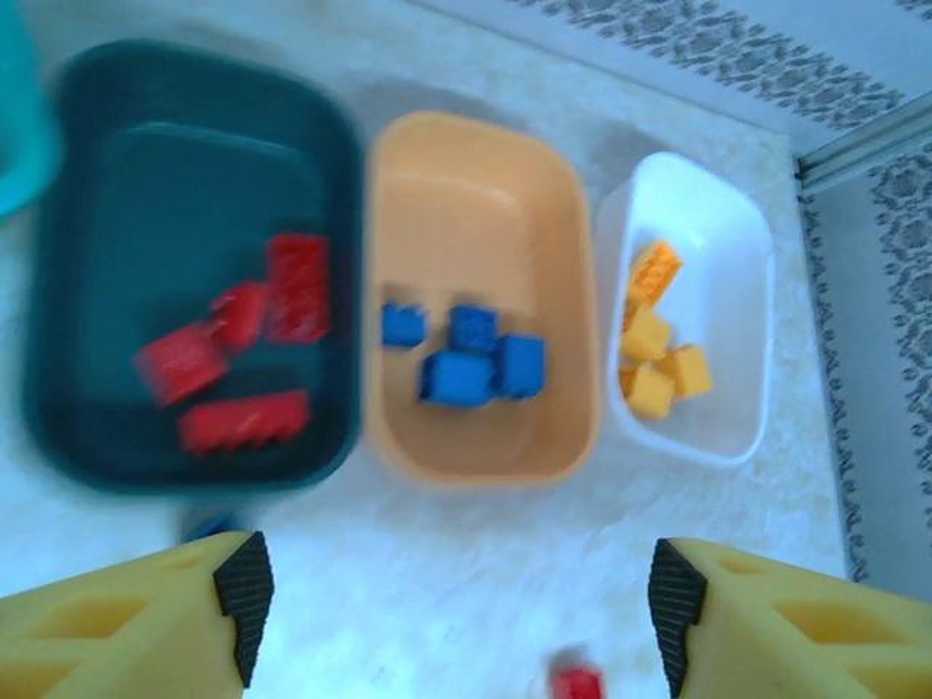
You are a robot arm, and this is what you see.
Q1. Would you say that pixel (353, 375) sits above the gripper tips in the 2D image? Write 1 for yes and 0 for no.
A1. 1

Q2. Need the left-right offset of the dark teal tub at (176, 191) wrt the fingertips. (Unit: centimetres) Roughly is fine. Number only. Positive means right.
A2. -18

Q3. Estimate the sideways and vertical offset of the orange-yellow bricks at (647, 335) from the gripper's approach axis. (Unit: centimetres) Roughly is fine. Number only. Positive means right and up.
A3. (15, -12)

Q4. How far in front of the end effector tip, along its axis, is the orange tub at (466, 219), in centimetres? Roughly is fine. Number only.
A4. 38

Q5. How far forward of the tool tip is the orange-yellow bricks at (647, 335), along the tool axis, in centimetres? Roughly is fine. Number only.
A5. 36

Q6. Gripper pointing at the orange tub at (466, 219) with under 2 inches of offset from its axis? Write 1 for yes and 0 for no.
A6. 1

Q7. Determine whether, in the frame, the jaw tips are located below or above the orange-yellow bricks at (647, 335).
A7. below

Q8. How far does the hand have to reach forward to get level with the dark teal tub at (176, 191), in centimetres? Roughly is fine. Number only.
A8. 30

